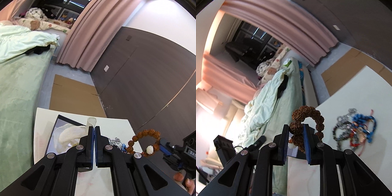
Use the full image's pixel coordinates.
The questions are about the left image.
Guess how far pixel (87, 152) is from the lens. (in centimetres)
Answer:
~7.2 cm
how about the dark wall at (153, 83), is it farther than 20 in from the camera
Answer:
yes
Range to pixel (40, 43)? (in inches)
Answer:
~18.2 in
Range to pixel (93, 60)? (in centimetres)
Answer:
~160.2 cm
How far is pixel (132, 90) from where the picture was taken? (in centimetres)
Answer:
~92.5 cm
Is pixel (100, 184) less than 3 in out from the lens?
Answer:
no
